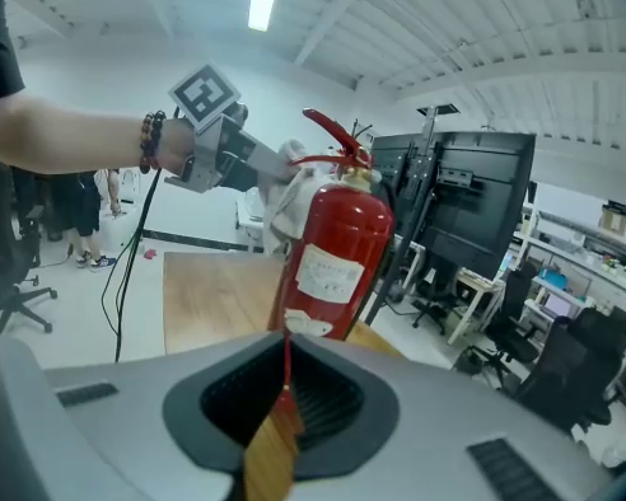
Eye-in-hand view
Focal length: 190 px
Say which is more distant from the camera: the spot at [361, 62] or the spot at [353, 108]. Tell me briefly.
The spot at [353, 108], by depth.

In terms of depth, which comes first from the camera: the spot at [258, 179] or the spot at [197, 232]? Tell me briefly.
The spot at [258, 179], by the look of it.

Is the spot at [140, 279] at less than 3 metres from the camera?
Yes

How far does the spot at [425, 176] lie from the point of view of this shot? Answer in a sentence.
The spot at [425, 176] sits about 0.92 metres away.

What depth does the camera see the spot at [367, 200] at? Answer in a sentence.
I'd estimate 0.22 metres.

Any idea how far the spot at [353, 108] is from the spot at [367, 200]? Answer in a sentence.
They're about 2.95 metres apart.

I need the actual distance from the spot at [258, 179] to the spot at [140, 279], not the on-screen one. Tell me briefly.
Straight line: 1.90 metres.

